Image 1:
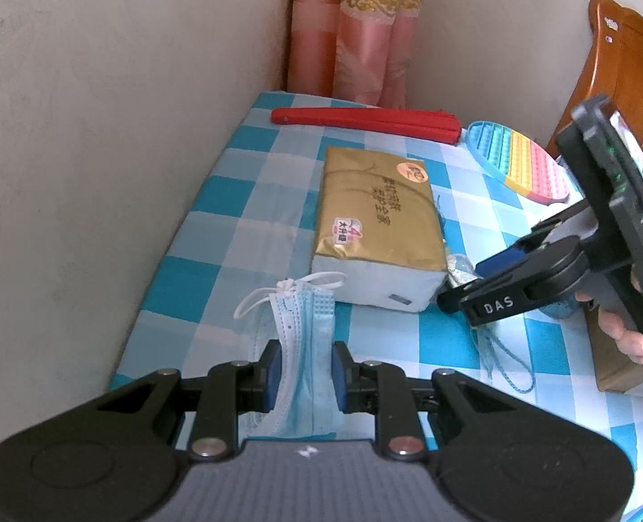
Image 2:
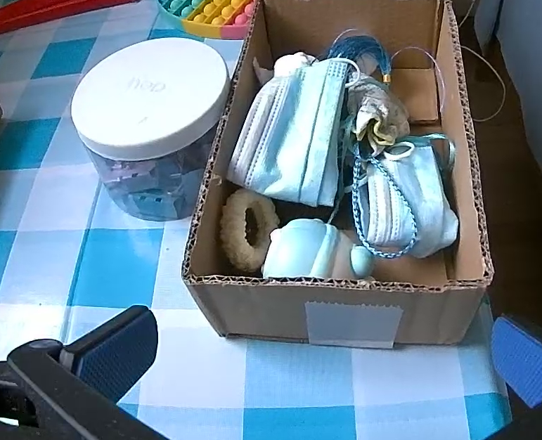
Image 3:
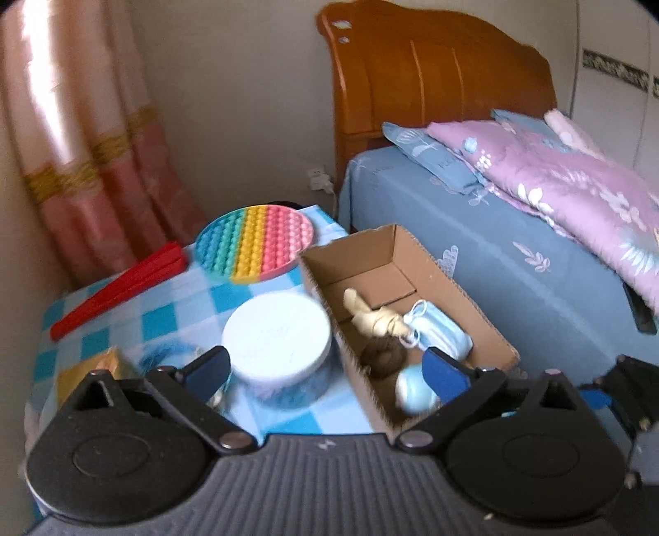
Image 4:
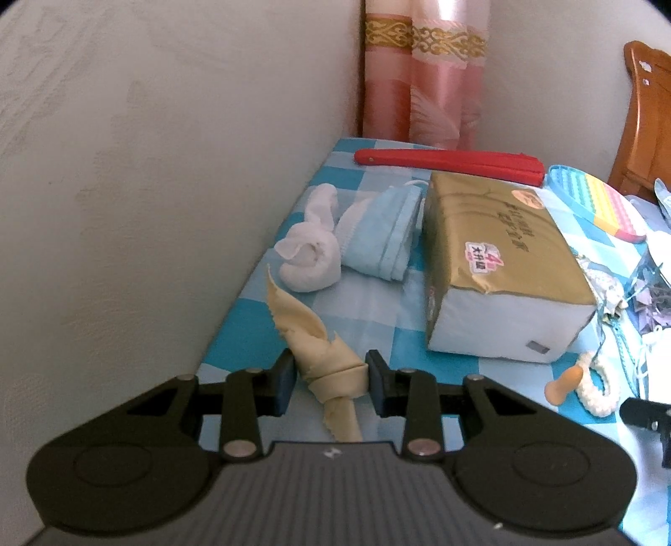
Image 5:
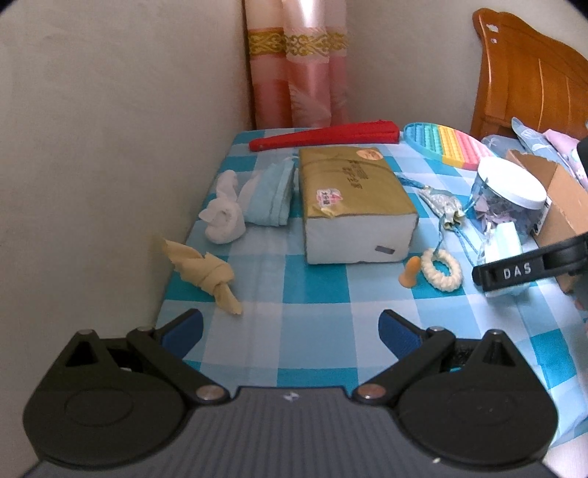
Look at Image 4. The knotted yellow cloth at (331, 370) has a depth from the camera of 13.2 centimeters.
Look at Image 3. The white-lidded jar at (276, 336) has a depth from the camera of 26.6 centimeters.
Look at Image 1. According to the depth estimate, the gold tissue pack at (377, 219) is 24.0 centimeters from the camera.
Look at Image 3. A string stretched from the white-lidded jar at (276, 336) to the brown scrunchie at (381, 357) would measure 11.6 centimeters.
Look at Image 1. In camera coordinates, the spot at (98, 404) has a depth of 6.6 centimeters.
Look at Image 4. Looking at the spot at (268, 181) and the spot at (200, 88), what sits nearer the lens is the spot at (200, 88).
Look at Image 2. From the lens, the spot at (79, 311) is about 29.8 centimeters away.
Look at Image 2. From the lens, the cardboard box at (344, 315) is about 23.5 centimeters away.
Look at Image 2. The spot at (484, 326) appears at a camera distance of 26.7 centimeters.
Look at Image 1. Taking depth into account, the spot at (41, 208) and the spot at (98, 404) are 11.4 centimeters apart.
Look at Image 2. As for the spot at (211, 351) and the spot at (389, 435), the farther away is the spot at (211, 351).
